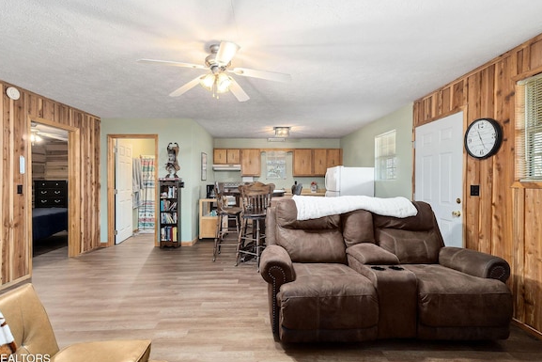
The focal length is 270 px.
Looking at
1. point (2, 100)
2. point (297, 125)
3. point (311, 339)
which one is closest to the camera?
point (311, 339)

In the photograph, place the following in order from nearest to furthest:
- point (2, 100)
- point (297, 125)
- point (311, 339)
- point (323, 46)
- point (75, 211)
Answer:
1. point (311, 339)
2. point (323, 46)
3. point (2, 100)
4. point (75, 211)
5. point (297, 125)

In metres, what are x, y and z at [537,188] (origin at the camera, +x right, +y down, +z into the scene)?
(2.09, 0.06, 2.16)

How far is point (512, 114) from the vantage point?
2390 millimetres

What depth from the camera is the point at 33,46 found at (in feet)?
7.28

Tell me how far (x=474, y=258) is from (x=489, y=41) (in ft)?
5.78

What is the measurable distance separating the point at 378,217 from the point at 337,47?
165 centimetres

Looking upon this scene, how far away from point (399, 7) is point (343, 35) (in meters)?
0.44

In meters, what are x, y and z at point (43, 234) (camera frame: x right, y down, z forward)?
(-4.01, 0.94, 4.68)

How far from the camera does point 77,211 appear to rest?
14.2 feet

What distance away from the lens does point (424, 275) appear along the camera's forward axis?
2158 millimetres

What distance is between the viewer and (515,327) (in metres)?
2.35

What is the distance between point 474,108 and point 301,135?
168 inches

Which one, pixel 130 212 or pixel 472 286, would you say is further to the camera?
pixel 130 212

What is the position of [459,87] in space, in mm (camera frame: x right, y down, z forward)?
(2087, -1033, 3009)

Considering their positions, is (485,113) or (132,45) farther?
(485,113)

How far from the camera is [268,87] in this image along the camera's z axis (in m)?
3.30

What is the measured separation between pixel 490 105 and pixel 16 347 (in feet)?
12.1

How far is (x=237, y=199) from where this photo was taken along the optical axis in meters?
6.45

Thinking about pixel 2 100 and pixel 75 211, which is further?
pixel 75 211

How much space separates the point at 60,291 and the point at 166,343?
5.84 ft

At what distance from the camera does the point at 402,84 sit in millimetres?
3205

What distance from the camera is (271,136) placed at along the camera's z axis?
6946mm
